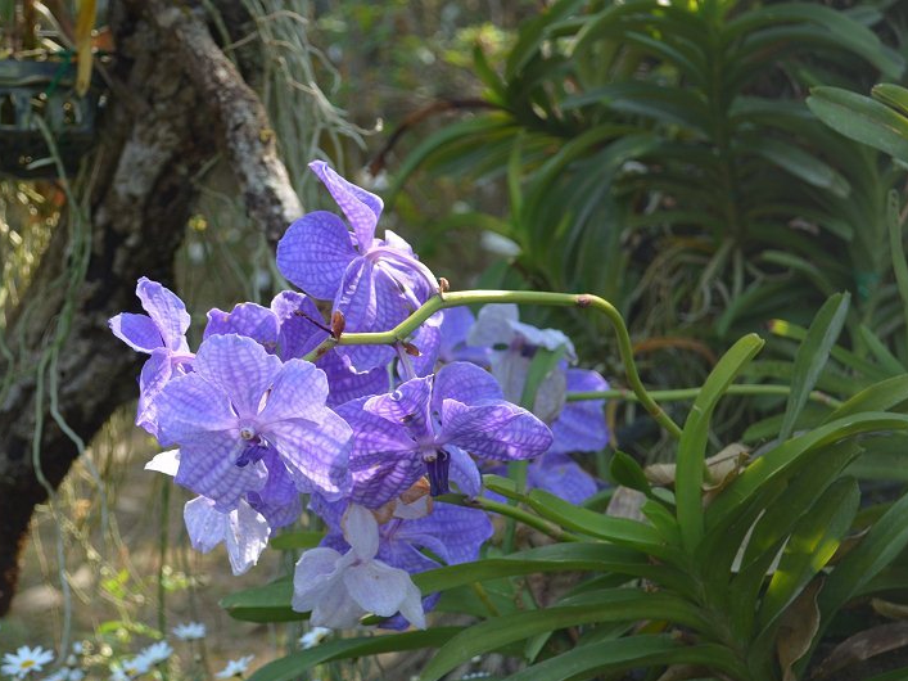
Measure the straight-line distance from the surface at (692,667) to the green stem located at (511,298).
Roughly 290 millimetres
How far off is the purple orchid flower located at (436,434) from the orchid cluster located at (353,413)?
Roughly 41 millimetres
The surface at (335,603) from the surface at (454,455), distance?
Roughly 98 millimetres
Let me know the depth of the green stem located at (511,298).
Roughly 879 millimetres
